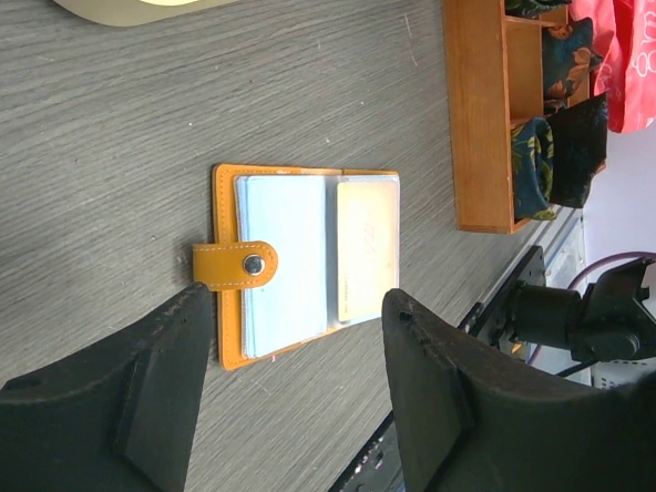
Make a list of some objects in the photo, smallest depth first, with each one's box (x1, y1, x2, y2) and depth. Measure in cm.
- orange leather notepad holder: [193, 164, 397, 370]; 21.7 cm
- dark patterned fabric pouch: [511, 117, 556, 221]; 37.7 cm
- dark patterned fabric pouch: [546, 94, 608, 208]; 40.9 cm
- dark patterned fabric pouch: [542, 18, 602, 100]; 43.2 cm

